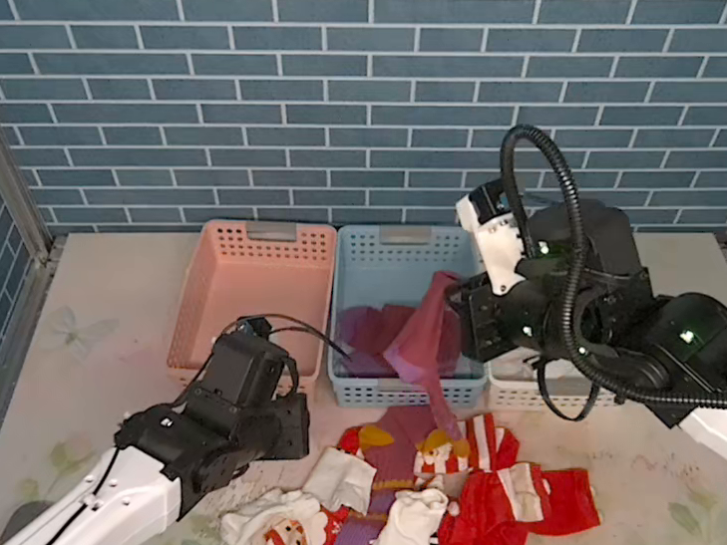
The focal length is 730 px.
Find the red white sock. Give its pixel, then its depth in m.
(494, 516), 0.894 m
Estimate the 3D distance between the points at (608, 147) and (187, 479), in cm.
85.2
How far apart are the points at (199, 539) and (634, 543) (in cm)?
54.0
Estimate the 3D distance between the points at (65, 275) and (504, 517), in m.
0.790
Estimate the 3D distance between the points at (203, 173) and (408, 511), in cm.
62.9
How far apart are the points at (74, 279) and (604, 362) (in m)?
0.938
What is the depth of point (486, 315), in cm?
62.1
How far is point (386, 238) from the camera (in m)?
1.154
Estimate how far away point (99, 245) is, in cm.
125.1
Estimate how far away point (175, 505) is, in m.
0.553
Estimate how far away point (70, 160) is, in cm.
114.8
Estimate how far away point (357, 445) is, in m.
0.983
